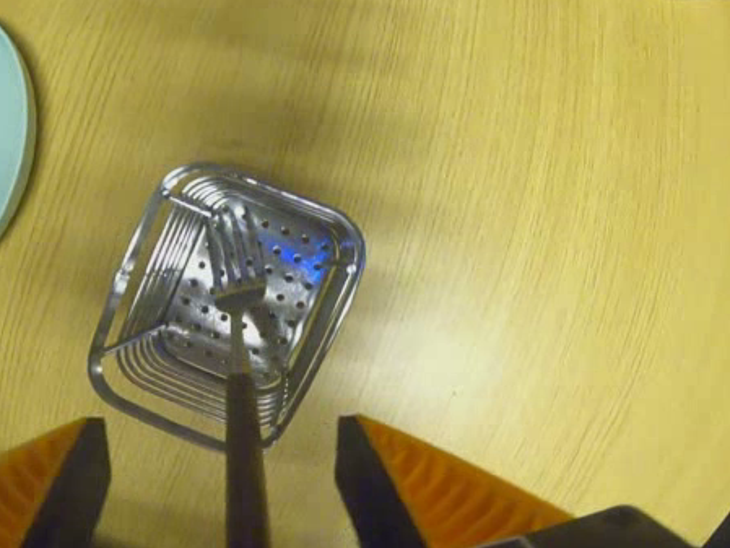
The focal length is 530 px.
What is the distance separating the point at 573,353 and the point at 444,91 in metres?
0.176

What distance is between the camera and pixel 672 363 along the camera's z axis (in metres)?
0.285

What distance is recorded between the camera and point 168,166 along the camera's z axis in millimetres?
258

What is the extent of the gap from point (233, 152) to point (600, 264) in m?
0.212

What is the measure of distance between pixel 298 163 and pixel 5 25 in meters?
0.221

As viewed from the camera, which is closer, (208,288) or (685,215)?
(208,288)

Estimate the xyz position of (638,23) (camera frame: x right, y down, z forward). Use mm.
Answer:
(194, -175, 282)

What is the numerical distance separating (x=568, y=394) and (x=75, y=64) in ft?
1.163

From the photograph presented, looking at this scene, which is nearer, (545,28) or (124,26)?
(124,26)

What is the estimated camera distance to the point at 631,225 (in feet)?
0.919

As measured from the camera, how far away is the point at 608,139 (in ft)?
0.913

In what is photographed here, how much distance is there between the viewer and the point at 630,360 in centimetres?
28.2

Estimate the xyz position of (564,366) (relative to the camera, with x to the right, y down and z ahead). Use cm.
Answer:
(11.3, 5.9, 27.9)

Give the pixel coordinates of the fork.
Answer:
(239, 382)

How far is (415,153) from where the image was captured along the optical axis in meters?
0.269

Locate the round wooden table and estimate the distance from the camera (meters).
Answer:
(509, 155), 0.273 meters

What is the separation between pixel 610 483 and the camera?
286mm

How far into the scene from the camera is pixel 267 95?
0.262 meters

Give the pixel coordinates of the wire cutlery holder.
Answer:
(299, 260)
